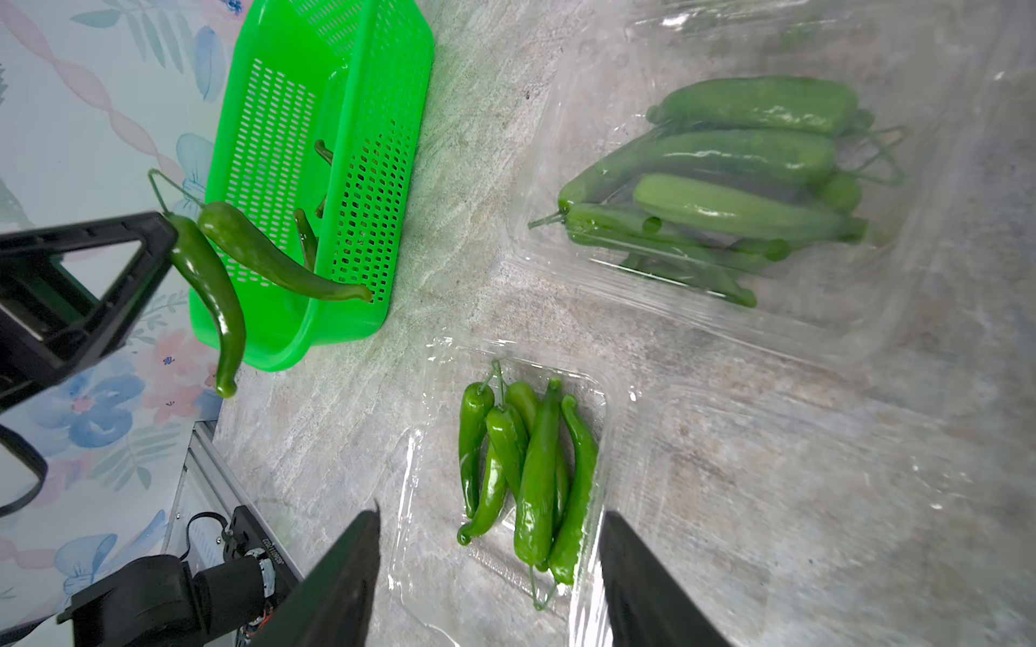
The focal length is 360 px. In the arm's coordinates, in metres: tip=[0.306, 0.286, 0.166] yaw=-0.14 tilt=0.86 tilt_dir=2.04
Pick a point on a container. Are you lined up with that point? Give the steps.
Container: at (908, 52)
Where the gripper would land if lowered straight down: (637, 461)
Error right in the image ≈ 0.140 m
Error up in the image ≈ 0.187 m
Image right, in the arm's axes = (cos(yaw), sin(yaw)) = (cos(-0.14), sin(-0.14)) = (0.990, -0.140)
Image up, in the arm's axes = (-sin(yaw), cos(yaw)) = (0.140, 0.990)
Move = error right × image right + error up × image up = 0.140 × (0.990, -0.140) + 0.187 × (0.140, 0.990) = (0.165, 0.166) m
New position = tip + move = (0.306, 0.286) + (0.165, 0.166) = (0.471, 0.452) m
Distance to move = √(0.165² + 0.166²) = 0.234 m
Lined up (within 0.02 m)? 0.234 ≥ 0.02, so no
